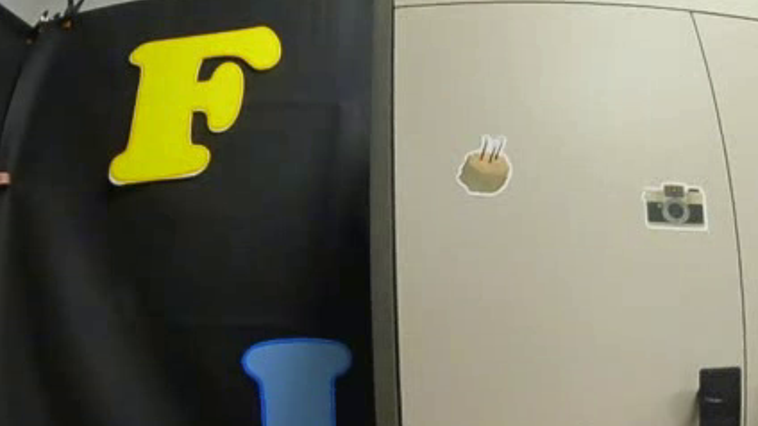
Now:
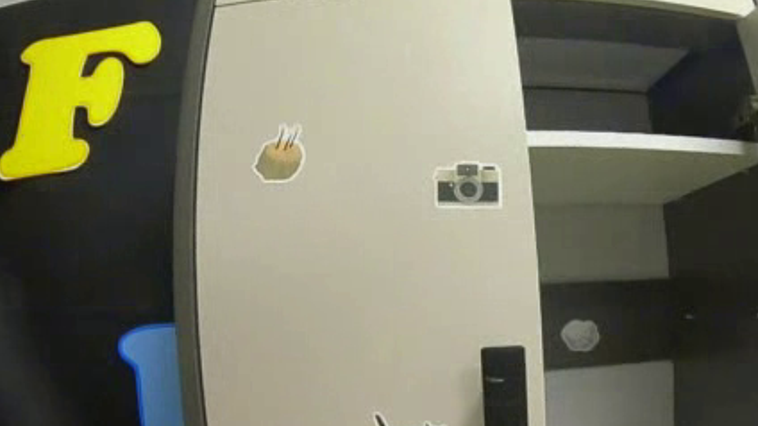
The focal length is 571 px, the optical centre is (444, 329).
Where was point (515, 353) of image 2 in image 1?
[732, 374]
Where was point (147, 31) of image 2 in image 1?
[266, 36]
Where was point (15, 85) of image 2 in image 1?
[124, 86]
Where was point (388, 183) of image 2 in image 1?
[596, 200]
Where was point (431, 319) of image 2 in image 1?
[641, 339]
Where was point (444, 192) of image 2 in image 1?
[652, 212]
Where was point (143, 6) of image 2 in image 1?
[259, 11]
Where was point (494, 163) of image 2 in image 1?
[698, 185]
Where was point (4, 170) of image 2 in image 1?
[116, 175]
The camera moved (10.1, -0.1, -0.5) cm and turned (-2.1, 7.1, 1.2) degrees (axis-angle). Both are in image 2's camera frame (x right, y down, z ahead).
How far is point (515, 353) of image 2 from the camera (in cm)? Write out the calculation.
Match in image 1: (732, 374)
Lens distortion: too large to triangulate
Depth by eye ≈ 38.1 cm
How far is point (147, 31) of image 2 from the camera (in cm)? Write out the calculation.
Match in image 1: (266, 36)
Lens distortion: too large to triangulate
Depth by eye ≈ 78.3 cm
